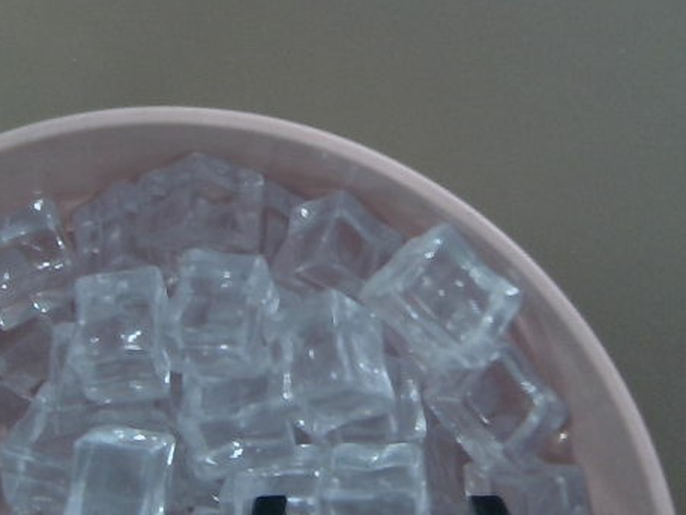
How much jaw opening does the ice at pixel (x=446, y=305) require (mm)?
Best guess: 28 mm.
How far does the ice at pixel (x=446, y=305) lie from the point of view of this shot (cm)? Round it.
Its depth is about 15 cm.
